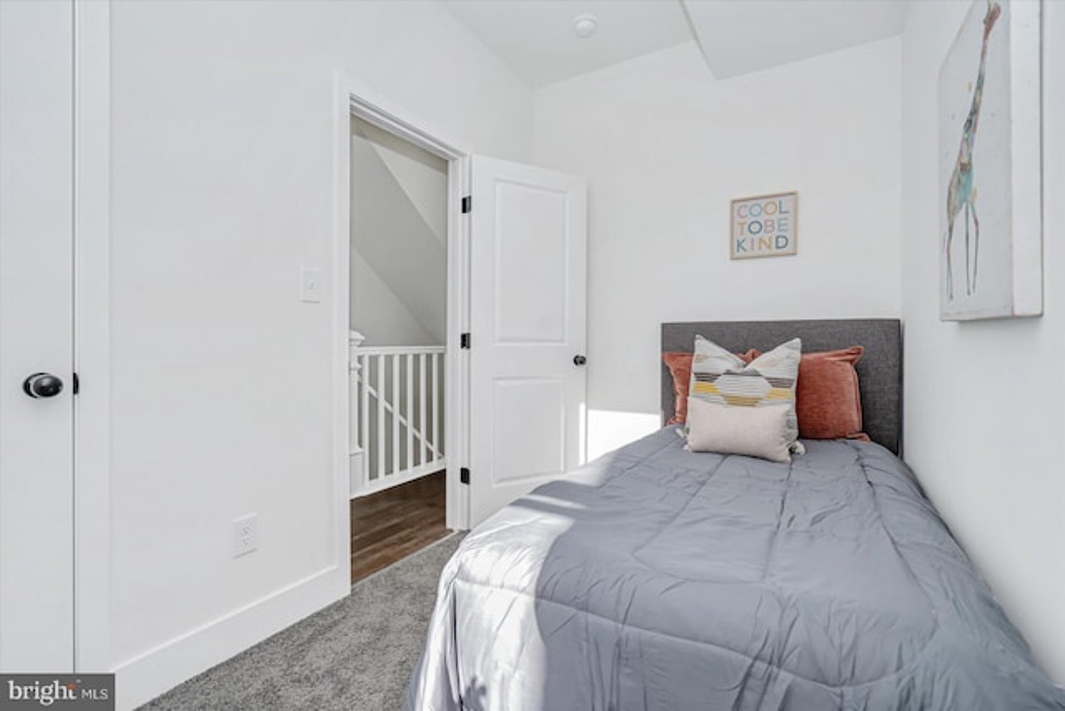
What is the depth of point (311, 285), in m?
2.006
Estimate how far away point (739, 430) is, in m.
1.987
